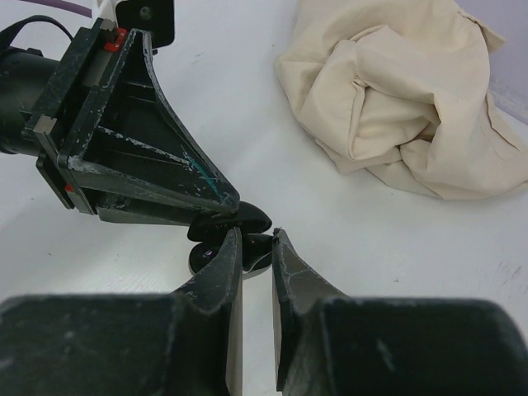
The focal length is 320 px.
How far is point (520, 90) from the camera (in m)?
0.45
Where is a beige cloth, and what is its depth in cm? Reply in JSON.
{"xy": [384, 78], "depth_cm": 34.2}
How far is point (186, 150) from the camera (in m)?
0.17
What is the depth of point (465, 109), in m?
0.30
